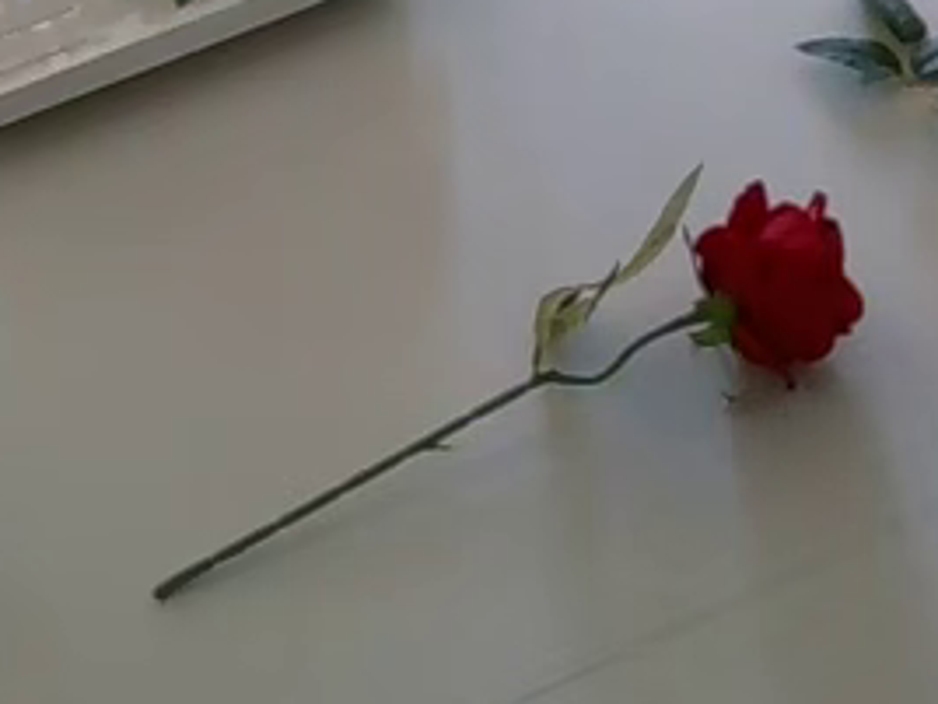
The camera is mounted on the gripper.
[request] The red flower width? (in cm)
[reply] approximately 6.6 cm
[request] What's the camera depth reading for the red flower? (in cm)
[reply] approximately 58.6 cm
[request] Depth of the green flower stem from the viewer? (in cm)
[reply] approximately 63.8 cm
